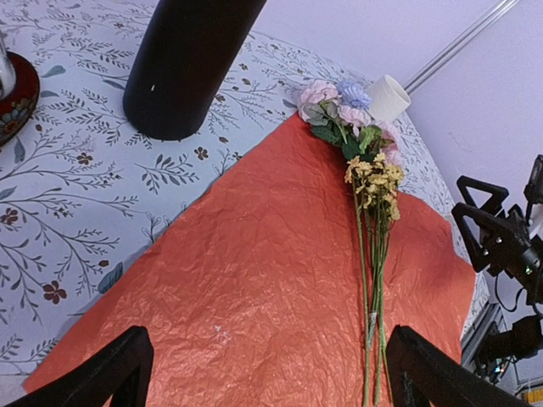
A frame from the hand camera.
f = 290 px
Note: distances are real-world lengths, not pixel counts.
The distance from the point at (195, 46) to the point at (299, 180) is 8.7 in.
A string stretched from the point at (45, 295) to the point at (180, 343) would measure 4.5 in.
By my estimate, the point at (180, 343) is 8.2 in from the camera.
